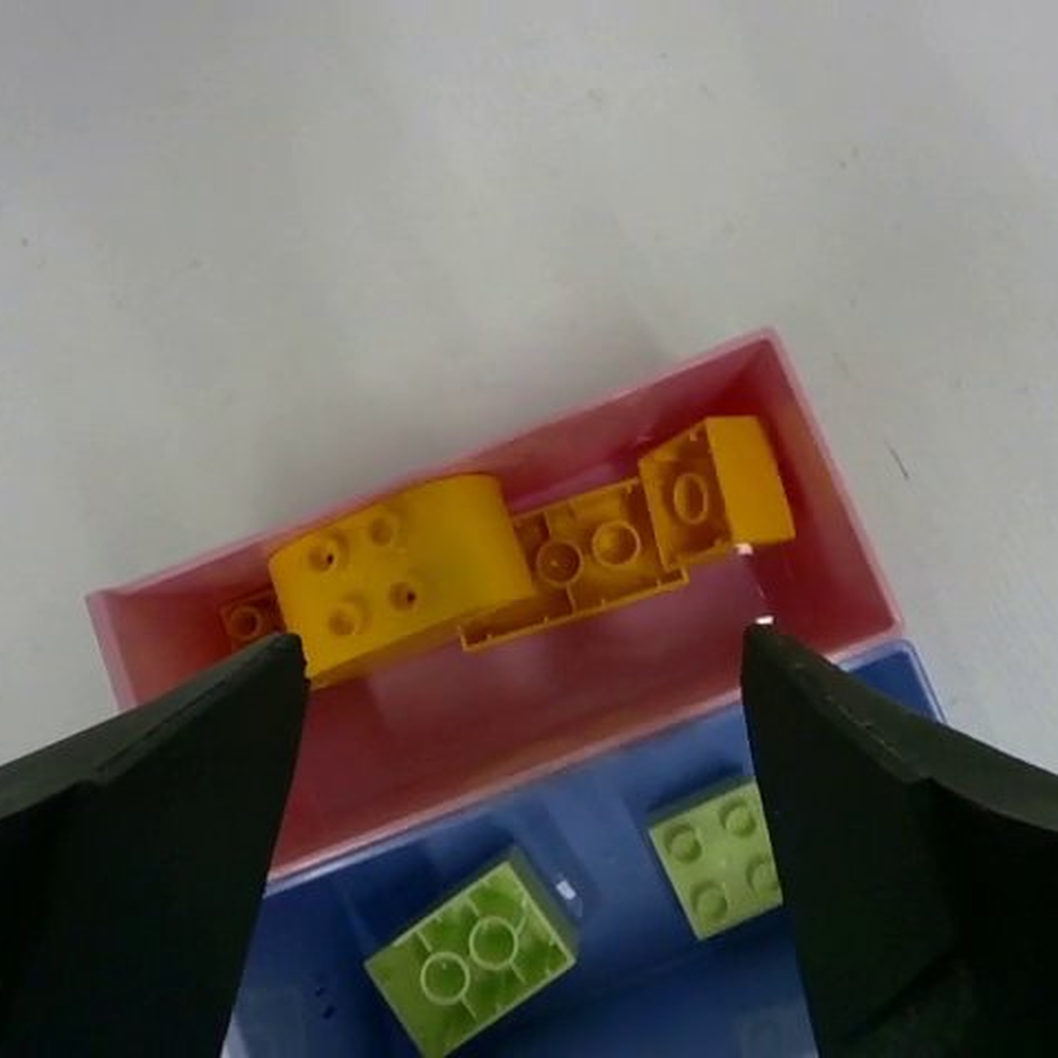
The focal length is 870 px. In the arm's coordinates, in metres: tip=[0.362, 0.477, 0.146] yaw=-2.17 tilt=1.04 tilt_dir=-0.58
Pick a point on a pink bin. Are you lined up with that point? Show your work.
Pink bin: pixel (847, 527)
Spot straight below the gripper: (549, 663)
Gap right in the picture ~ 0.068 m
Gap up in the picture ~ 0.026 m
Picture right, in the arm's axes = (cos(yaw), sin(yaw)) = (cos(-2.17), sin(-2.17)) = (-0.564, -0.826)
Picture up, in the arm's axes = (-sin(yaw), cos(yaw)) = (0.826, -0.564)
Move = gap right * picture right + gap up * picture up = 0.068 * (-0.564, -0.826) + 0.026 * (0.826, -0.564) = (-0.017, -0.071) m
New position = tip + move = (0.362, 0.477) + (-0.017, -0.071) = (0.345, 0.406) m
Length of the move = sqrt((-0.017)**2 + (-0.071)**2) = 0.073 m
Lined up (within 0.02 m)? 0.073 >= 0.02, so no
